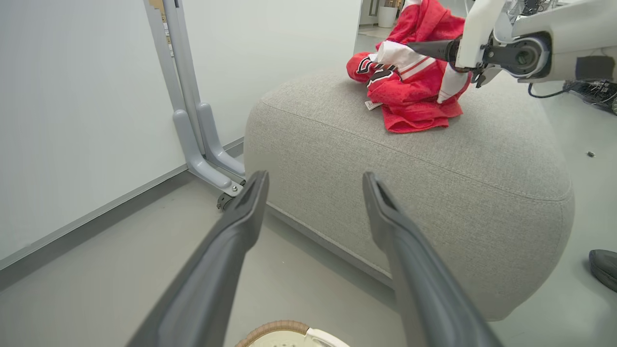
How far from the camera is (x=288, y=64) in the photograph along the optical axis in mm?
883

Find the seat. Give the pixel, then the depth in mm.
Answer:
(437, 199), 307 mm

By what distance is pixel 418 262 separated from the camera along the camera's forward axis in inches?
2.66

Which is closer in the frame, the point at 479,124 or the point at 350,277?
the point at 479,124

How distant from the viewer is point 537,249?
10.81 inches

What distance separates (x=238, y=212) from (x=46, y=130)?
56.0 cm

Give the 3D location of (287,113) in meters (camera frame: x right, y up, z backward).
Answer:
(-0.039, 0.094, -0.422)

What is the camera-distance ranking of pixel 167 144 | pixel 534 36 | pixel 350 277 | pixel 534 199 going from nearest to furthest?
pixel 534 36 < pixel 534 199 < pixel 350 277 < pixel 167 144

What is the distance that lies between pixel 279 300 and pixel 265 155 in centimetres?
29.0

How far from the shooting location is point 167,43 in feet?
1.726

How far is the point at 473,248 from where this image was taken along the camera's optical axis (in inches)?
11.73

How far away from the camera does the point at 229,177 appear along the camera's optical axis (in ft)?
2.182

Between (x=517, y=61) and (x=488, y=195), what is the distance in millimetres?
154

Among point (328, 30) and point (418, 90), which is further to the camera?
point (328, 30)

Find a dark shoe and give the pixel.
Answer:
[605, 268]

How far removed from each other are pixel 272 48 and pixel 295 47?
12.7cm

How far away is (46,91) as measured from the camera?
0.384 metres

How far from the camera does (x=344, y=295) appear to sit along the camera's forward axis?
48.3 centimetres

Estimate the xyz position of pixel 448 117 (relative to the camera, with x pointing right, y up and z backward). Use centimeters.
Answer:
(20.1, 7.0, -33.9)
